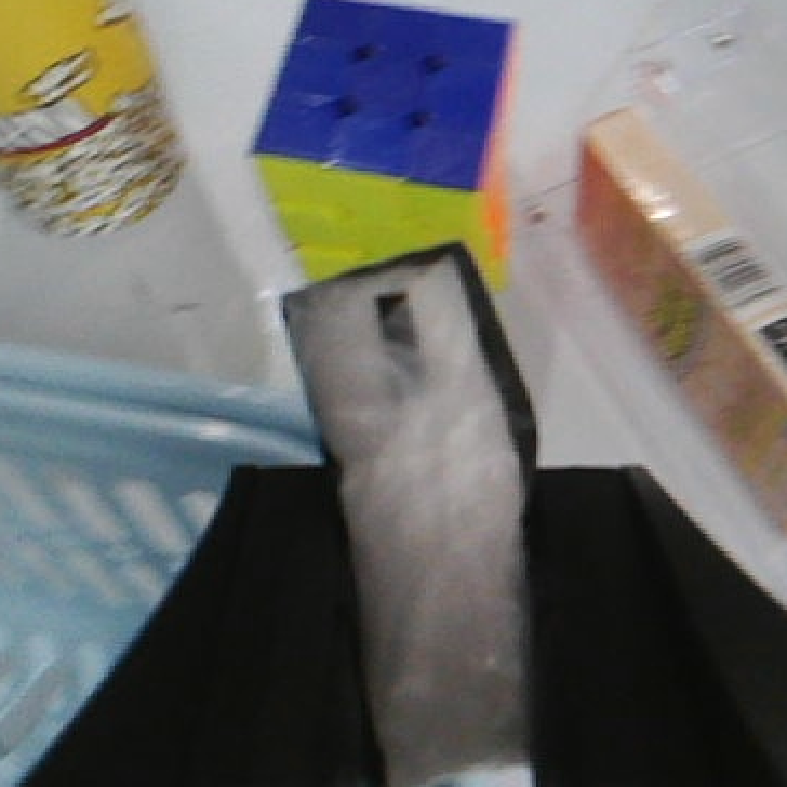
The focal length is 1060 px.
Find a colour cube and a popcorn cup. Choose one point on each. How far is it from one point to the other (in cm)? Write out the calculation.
Colour cube: at (385, 135), depth ≈ 39.8 cm
Popcorn cup: at (5, 27), depth ≈ 35.7 cm
Gap in the image plane ≈ 12.9 cm
Depth gap = 39.8 - 35.7 = 4.1 cm
Distance = √(gap in the image plane² + depth gap²) = √(12.9² + 4.1²) = 13.5 cm
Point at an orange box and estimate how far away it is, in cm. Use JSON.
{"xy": [729, 318], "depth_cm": 35.8}
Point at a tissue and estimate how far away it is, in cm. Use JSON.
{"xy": [416, 504], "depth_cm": 10.4}
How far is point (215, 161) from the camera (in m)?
0.51
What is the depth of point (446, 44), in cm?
42.0
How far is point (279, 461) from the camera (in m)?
0.24
